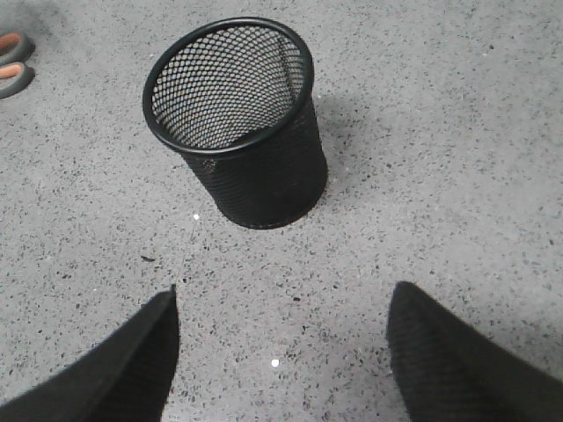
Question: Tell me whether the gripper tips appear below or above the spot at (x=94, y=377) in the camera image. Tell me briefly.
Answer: The gripper tips appear above the spot at (x=94, y=377) in the camera image.

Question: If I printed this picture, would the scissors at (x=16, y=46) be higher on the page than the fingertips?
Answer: Yes.

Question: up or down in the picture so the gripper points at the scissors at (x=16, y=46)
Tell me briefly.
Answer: Head up to aim at the scissors at (x=16, y=46).

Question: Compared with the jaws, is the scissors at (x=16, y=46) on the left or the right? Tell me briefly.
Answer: The answer is left.

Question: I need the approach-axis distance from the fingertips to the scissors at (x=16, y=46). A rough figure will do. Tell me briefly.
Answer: About 14 inches, forward only.

